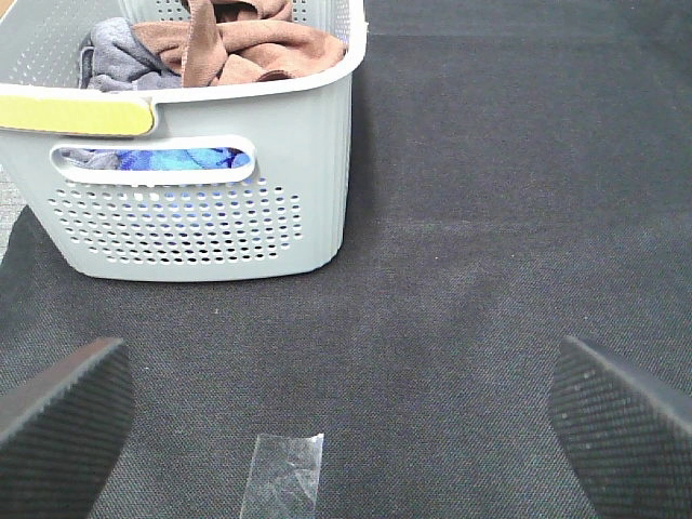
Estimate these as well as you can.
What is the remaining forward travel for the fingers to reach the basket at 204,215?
25.1 cm
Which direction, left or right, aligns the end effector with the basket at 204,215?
left
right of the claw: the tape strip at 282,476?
no
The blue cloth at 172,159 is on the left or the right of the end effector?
left
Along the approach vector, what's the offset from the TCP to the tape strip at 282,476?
16.3 cm
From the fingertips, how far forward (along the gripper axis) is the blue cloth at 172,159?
29.8 cm
